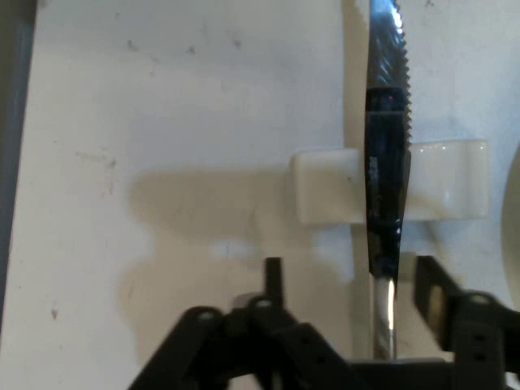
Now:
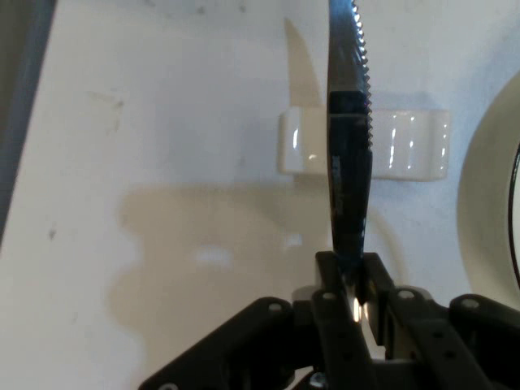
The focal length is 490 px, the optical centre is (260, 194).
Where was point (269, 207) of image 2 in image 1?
[289, 260]
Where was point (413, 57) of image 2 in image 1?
[435, 78]
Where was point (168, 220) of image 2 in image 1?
[180, 284]
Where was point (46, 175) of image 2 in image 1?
[42, 247]
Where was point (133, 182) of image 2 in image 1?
[137, 246]
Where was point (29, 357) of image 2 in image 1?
out of view
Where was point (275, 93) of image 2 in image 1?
[284, 132]
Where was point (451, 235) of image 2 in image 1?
[498, 273]
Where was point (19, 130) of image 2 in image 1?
[6, 200]
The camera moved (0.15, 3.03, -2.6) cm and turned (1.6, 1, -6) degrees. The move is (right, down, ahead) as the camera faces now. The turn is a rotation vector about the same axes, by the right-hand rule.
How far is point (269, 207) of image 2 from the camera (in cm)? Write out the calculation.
Match in image 1: (289, 260)
Lens distortion: small
Without the rotation = (289, 260) rotated by (-1.6, -1, 6) degrees = (273, 276)
Parallax in y = 276 − 207 = 69 px
Pixels from centre = 276 − 194 = 82 px
Depth = (focal length × move down − pixels from centre × move ahead) ÷ parallax = (490 × 3.03 − 82 × (-2.6)) ÷ 69 = (1484.7 − (-213.2)) ÷ 69 = 1697.9 ÷ 69 = 24.6 cm
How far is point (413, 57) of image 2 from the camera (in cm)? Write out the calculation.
Match in image 1: (435, 78)
Lens distortion: small
Without the rotation = (435, 78) rotated by (-1.6, -1, 6) degrees = (435, 111)
Parallax in y = 111 − 57 = 54 px
Pixels from centre = 111 − 194 = -83 px
Depth = (focal length × move down − pixels from centre × move ahead) ÷ parallax = (490 × 3.03 − (-83) × (-2.6)) ÷ 54 = (1484.7 − 215.8) ÷ 54 = 1268.9 ÷ 54 = 23.5 cm
